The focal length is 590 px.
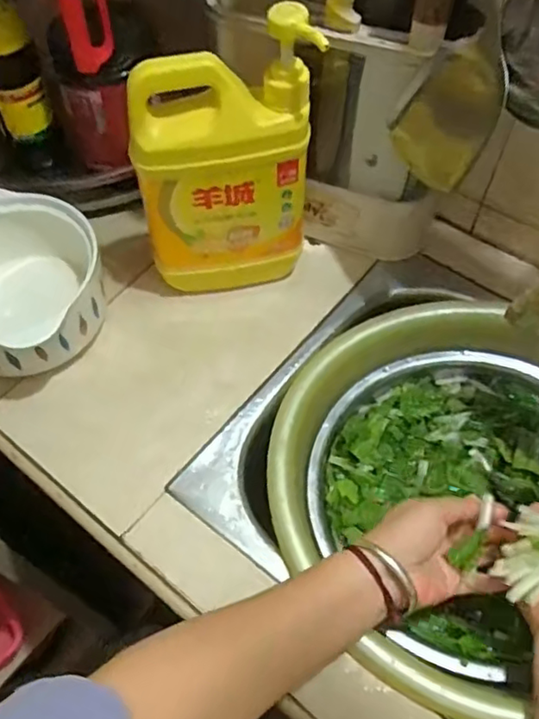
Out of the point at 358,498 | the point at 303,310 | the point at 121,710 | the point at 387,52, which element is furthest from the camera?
the point at 303,310

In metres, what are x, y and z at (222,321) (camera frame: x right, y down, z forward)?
(-0.047, -0.037, 0.599)

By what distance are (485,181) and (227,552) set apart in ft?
1.42

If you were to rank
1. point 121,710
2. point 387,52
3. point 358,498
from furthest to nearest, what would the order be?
1. point 358,498
2. point 387,52
3. point 121,710

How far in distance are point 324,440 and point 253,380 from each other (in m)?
0.09

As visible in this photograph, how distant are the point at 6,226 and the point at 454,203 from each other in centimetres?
45.5

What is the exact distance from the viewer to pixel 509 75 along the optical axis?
423 mm

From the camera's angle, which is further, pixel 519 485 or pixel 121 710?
pixel 519 485

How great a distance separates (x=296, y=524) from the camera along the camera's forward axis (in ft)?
1.61

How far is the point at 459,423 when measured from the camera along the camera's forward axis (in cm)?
59.5

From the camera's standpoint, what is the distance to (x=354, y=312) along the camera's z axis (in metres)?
0.61

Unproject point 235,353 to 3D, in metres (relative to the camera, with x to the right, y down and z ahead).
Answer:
(-0.033, -0.005, 0.579)

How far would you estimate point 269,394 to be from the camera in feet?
1.84

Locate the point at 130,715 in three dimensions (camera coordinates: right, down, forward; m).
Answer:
(-0.074, 0.189, 0.300)

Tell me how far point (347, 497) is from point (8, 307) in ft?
1.31

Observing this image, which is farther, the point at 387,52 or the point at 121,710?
the point at 387,52

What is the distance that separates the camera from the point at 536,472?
0.56 metres

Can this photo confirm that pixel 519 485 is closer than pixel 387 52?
No

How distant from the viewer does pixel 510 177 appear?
0.60 meters

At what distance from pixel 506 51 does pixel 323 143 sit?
0.20 meters

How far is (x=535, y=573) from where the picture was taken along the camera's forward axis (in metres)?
0.42

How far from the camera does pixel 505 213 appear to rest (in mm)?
621

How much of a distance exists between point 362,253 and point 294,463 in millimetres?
240
